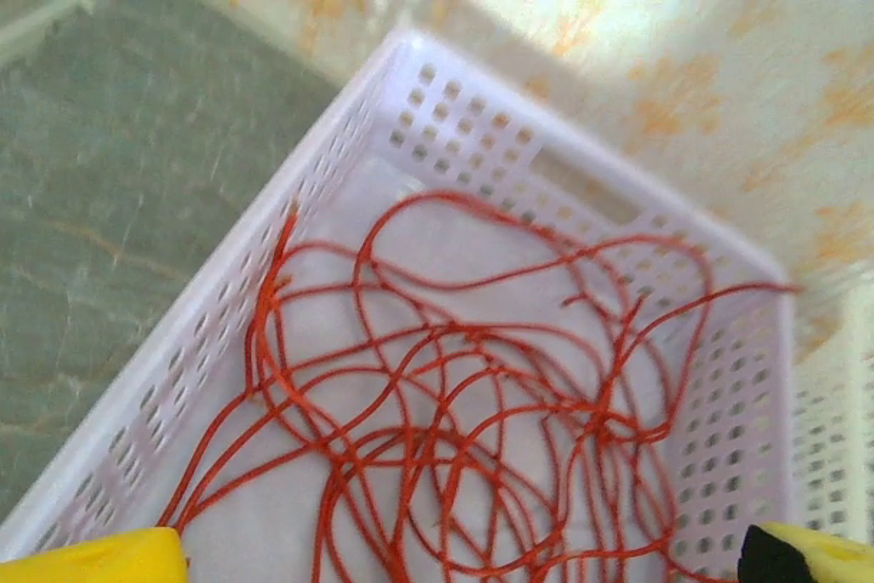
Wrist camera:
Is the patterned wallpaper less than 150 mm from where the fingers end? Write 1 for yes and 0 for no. 0
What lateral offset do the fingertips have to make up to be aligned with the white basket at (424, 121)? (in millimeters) Just about 20 mm left.
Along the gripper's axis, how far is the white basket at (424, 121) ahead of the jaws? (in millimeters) 260 mm or so.
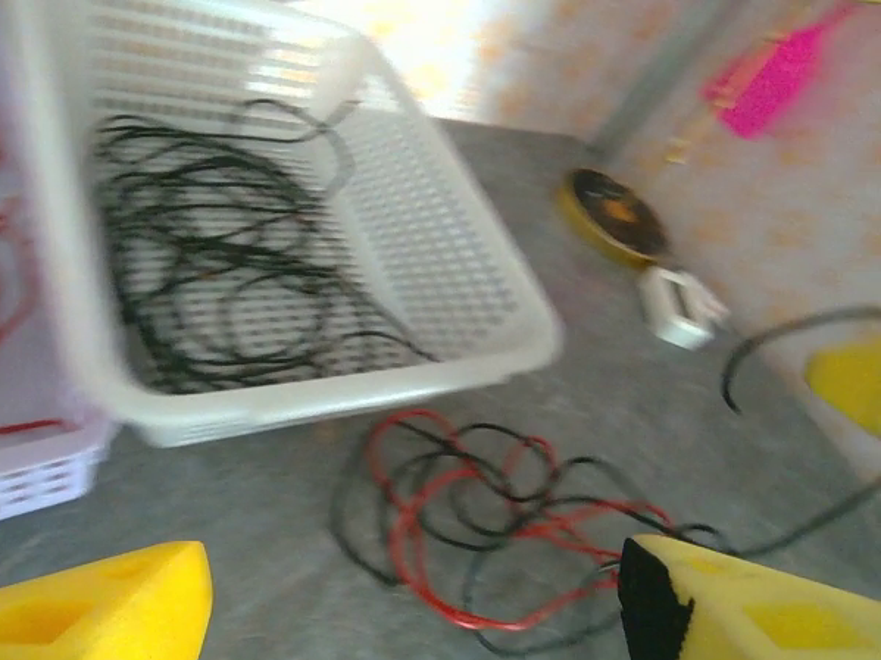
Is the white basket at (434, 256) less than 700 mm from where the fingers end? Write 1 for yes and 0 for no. 1
